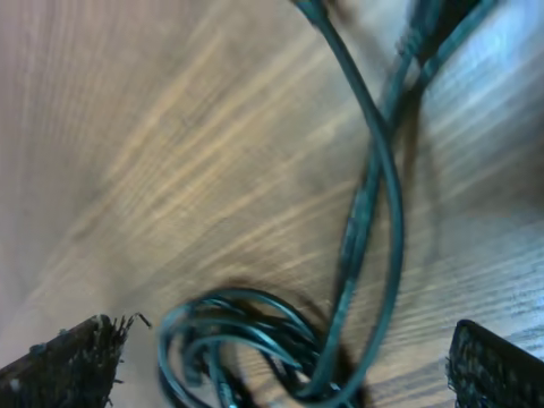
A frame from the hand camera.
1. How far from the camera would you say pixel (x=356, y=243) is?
5.9 inches
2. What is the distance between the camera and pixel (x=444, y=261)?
5.1 inches
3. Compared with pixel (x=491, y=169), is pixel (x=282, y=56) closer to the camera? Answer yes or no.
no
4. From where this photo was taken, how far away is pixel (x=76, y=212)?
11.6 inches
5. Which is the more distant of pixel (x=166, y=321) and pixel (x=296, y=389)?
pixel (x=166, y=321)
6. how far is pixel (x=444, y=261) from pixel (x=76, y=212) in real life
10.7 inches
